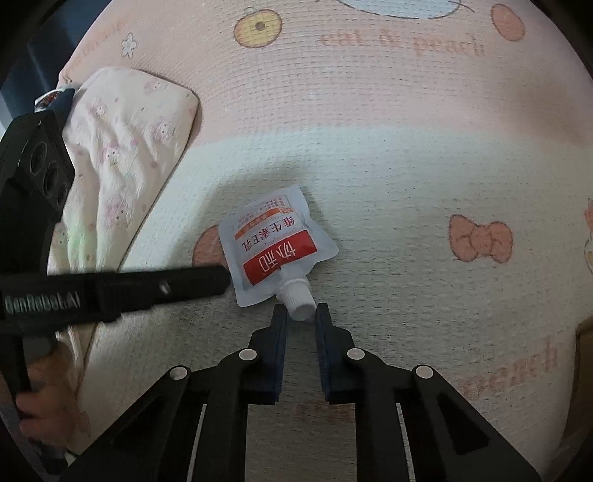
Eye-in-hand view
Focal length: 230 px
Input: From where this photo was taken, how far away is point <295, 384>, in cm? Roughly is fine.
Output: 11
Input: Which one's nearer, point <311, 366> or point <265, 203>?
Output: point <311, 366>
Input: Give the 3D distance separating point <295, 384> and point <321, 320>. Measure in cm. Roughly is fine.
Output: 5
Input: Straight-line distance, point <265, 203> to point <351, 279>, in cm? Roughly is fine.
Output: 8
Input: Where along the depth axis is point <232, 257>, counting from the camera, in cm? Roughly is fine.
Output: 15
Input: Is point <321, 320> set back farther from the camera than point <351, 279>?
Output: no
